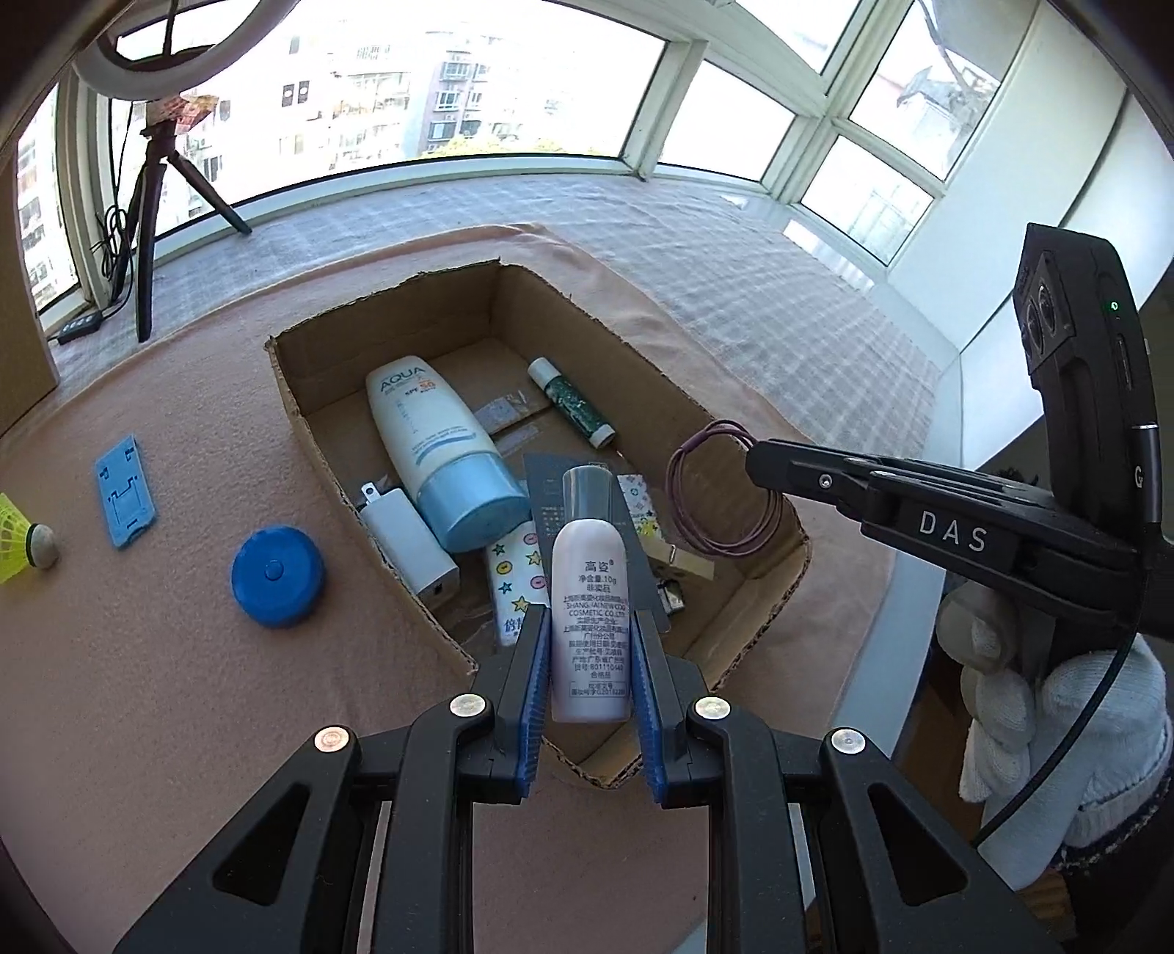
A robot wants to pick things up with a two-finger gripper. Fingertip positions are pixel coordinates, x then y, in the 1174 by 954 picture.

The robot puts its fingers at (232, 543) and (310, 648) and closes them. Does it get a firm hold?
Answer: Yes

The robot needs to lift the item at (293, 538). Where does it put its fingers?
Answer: [[244, 531], [301, 651]]

